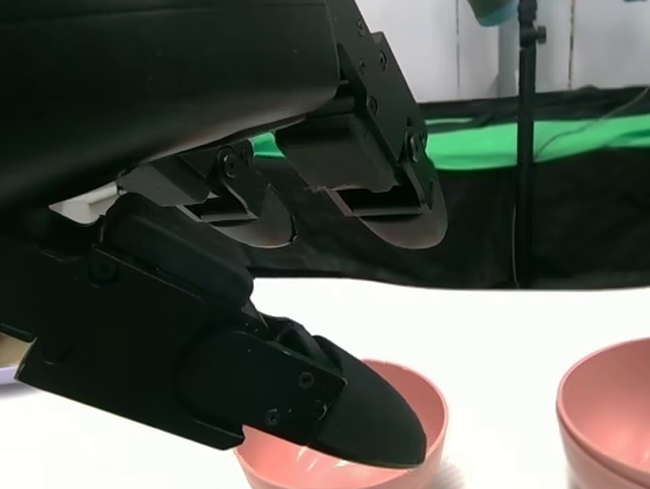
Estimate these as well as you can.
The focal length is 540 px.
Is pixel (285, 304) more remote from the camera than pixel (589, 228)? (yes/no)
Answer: no
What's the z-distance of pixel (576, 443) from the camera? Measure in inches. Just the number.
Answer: 9.4
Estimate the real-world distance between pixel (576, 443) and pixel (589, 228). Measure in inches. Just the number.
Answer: 25.7
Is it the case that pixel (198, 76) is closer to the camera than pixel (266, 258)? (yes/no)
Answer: yes
